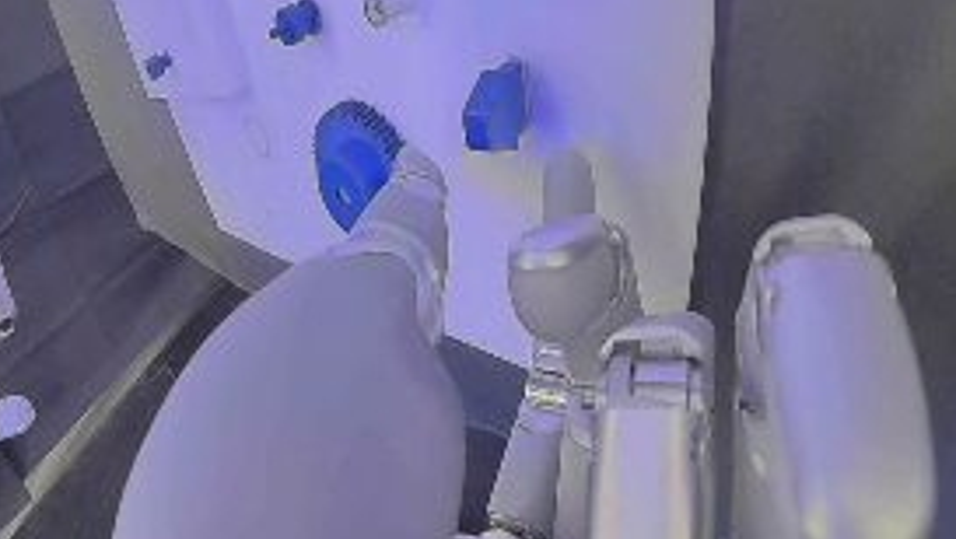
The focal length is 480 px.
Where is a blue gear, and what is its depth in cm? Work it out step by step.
Position in the image: (358, 148)
Edges: (320, 192), (380, 115)
Apparent size = √((380 − 320)² + (192 − 115)²) = 98 px
Real size ≈ 4.2 cm
Depth = focal length × real size ÷ apparent size = 480 × 4.2 ÷ 98 = 20.6 cm
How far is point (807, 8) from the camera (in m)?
0.09
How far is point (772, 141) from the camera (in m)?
0.11
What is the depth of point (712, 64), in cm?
10.9
